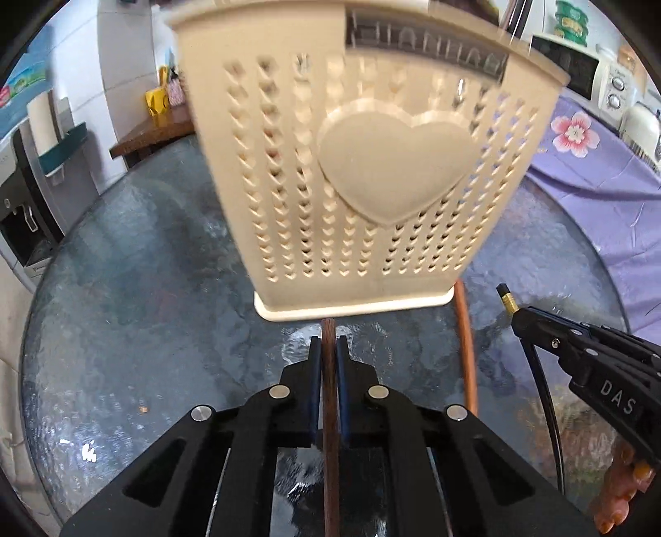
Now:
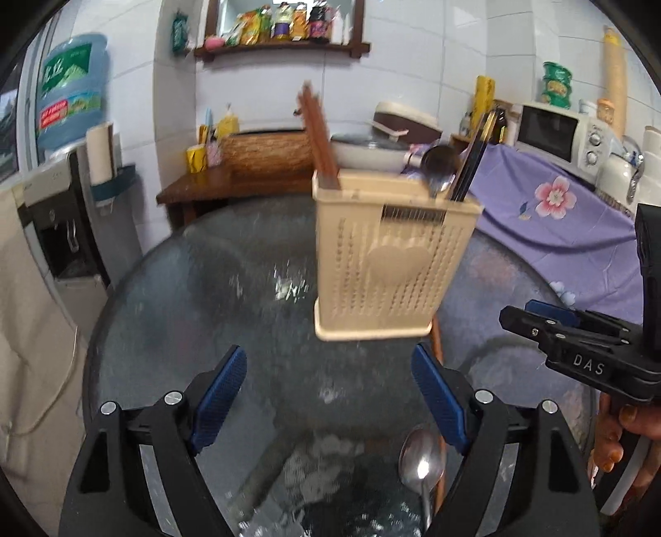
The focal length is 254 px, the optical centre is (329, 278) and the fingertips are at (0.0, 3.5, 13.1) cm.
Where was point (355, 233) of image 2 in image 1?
[277, 79]
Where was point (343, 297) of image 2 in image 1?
[284, 242]
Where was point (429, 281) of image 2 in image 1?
[467, 206]
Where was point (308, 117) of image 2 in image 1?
out of view
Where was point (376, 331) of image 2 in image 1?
[360, 303]
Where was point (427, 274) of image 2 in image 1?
[465, 192]
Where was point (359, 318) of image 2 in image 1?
[325, 281]
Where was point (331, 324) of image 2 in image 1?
[271, 294]
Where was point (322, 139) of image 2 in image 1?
out of view
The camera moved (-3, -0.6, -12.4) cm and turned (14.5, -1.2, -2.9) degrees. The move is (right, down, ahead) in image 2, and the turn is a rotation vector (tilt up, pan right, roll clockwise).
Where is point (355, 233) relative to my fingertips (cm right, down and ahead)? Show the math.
In image 1: (277, 79)
Lens distortion: too large to triangulate
Estimated depth ~ 18.7 cm
Right of the camera = (x - centre x) * depth / focal length = (355 - 329) * 18.7 / 254 = 1.9 cm
Down from the camera = (y - centre y) * depth / focal length = (233 - 278) * 18.7 / 254 = -3.3 cm
Offset = (right, down, depth) - fingertips = (1.9, -3.3, 18.7) - (0.0, 3.5, 13.1) = (1.9, -6.8, 5.6) cm
Is that point where the fingertips would close? no
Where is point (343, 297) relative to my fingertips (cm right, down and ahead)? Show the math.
In image 1: (284, 242)
Lens distortion: small
With the camera's turn undone = (284, 242) rotated by (-14.5, 1.2, 2.9) degrees = (290, 305)
Shift in x = 290 - 343 = -53 px
Pixels from centre = 290 - 329 = -39 px
Depth = (focal length * move right - pixels from centre * move ahead) / shift = (254 * (-3) - (-39) * (-12.4)) / (-53) = (-762 - 483.6) / (-53) = -1245.6 / (-53) = 23.5 cm
Right of the camera = (x - centre x) * depth / focal length = (343 - 329) * 23.5 / 254 = 1.3 cm
Down from the camera = (y - centre y) * depth / focal length = (297 - 278) * 23.5 / 254 = 1.8 cm
Offset = (right, down, depth) - fingertips = (1.3, 1.8, 23.5) - (0.0, 3.5, 13.1) = (1.3, -1.7, 10.4) cm
Is that point where the fingertips would close? no
